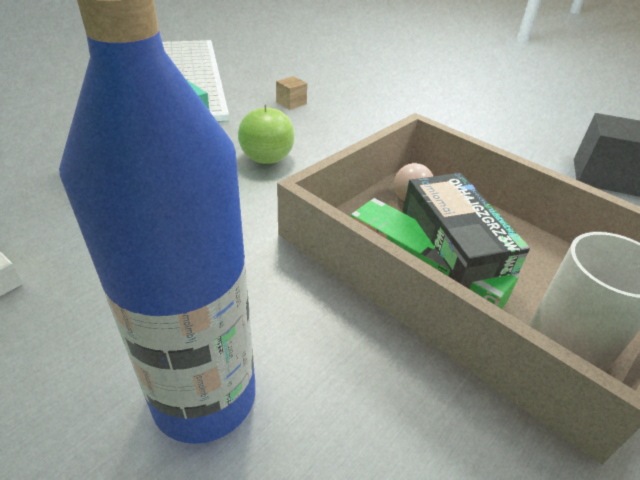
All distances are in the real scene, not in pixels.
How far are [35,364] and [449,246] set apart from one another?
0.395 meters

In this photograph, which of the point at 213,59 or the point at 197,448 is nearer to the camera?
the point at 197,448

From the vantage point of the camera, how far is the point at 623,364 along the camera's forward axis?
1.426ft

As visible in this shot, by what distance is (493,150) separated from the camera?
1.911ft

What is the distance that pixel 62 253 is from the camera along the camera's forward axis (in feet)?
1.696

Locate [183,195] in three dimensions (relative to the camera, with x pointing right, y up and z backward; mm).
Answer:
(-64, 21, -218)

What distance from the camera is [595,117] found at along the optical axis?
663 mm

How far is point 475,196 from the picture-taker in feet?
1.636

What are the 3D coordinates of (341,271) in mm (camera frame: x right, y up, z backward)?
(23, -34, -498)

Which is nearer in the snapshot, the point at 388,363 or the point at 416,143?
the point at 388,363

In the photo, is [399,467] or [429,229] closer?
[399,467]

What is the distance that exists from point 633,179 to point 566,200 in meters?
0.177

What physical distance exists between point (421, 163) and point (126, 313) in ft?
1.644

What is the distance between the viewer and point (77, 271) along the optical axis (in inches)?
19.58

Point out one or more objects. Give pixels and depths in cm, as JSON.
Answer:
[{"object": "cube", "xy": [291, 92], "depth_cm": 79.0}, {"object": "box", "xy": [464, 228], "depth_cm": 45.6}]

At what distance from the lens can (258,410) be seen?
1.271ft

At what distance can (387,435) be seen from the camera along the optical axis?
376mm

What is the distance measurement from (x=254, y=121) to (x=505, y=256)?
0.368m
